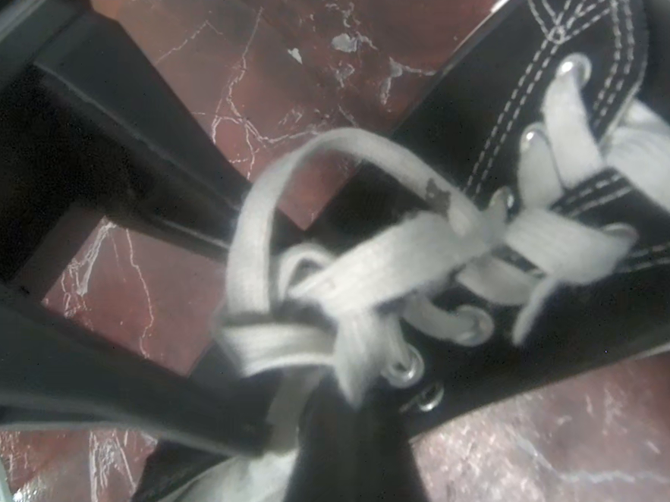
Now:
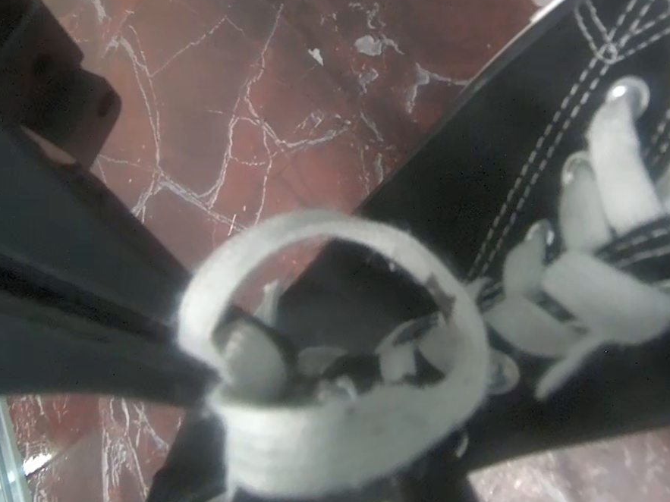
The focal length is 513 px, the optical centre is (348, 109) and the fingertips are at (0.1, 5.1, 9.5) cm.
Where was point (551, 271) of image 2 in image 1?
[512, 227]
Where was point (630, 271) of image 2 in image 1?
[579, 220]
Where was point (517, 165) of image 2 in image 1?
[481, 140]
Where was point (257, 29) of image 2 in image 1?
[238, 32]
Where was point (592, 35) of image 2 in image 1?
[543, 19]
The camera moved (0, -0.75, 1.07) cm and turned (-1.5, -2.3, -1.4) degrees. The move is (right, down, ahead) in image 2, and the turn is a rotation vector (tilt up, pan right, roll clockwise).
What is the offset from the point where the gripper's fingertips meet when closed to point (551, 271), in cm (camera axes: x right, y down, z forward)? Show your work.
Same point in image 1: (512, 227)
Lens distortion: small
Without the rotation = (512, 227) rotated by (1.5, 2.3, 1.4) degrees = (531, 219)
Disparity in y = 219 - 271 = -52 px
Pixels from centre = 219 - 109 = 110 px
Depth = (focal length · move down - pixels from centre · move ahead) / disparity = (513 · (-0.75) - 110 · 1.07) / (-52) = (-384.75 - 117.7) / (-52) = -502.45 / (-52) = 9.7 cm
Right of the camera ≈ 3.8 cm
Down from the camera ≈ 2.9 cm
From the fingertips = (right, down, depth) - fingertips = (3.8, 2.9, 9.7) - (0.1, 5.1, 9.5) = (3.7, -2.2, 0.2) cm
Is that point where the fingertips would close? no
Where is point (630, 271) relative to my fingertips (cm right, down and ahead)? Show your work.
Same point in image 1: (579, 220)
Lens distortion: small
Without the rotation = (579, 220) rotated by (1.5, 2.3, 1.4) degrees = (600, 214)
Disparity in y = 214 - 271 = -57 px
Pixels from centre = 214 - 109 = 105 px
Depth = (focal length · move down - pixels from centre · move ahead) / disparity = (513 · (-0.75) - 105 · 1.07) / (-57) = (-384.75 - 112.35) / (-57) = -497.1 / (-57) = 8.7 cm
Right of the camera ≈ 4.8 cm
Down from the camera ≈ 2.6 cm
From the fingertips = (right, down, depth) - fingertips = (4.8, 2.6, 8.7) - (0.1, 5.1, 9.5) = (4.7, -2.5, -0.8) cm
Is that point where the fingertips would close? no
